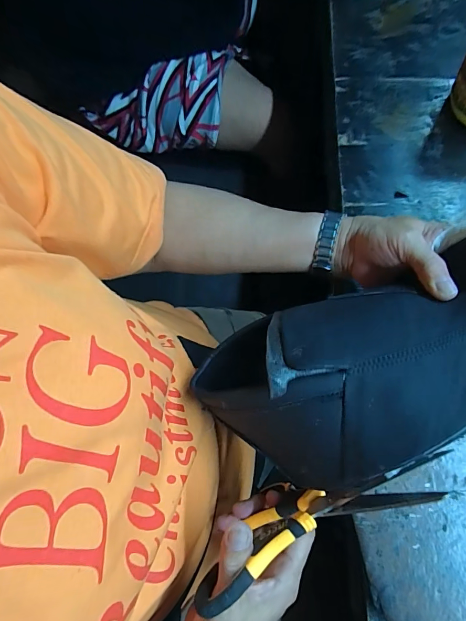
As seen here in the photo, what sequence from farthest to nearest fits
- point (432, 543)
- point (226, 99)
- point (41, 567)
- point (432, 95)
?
point (226, 99) > point (432, 95) > point (432, 543) > point (41, 567)

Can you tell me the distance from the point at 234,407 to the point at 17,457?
0.122 metres

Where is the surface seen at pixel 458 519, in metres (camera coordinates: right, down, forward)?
(0.192, 0.178, 0.260)

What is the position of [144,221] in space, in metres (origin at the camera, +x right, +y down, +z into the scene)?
(-0.067, -0.070, 0.323)

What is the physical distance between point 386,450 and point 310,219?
223 millimetres

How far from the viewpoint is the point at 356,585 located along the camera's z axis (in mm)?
325

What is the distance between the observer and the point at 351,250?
12.56 inches

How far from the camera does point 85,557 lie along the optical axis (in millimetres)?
189

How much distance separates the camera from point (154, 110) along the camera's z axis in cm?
68.4

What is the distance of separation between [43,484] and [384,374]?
0.191 metres

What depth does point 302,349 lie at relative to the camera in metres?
0.234

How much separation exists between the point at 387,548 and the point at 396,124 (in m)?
0.460

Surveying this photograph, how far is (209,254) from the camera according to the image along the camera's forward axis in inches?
14.10

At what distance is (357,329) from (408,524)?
0.590 ft

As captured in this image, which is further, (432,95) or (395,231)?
(432,95)

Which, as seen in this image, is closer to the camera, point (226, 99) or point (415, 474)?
point (415, 474)

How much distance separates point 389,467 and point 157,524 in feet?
0.509

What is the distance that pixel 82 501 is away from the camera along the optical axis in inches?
7.74

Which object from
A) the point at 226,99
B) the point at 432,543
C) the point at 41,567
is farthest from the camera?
the point at 226,99

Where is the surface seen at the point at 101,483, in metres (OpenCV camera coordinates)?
(-0.071, 0.099, 0.205)

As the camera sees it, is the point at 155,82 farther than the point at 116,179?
Yes

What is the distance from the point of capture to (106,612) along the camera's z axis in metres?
0.193

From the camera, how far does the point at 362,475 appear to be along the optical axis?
0.193 m
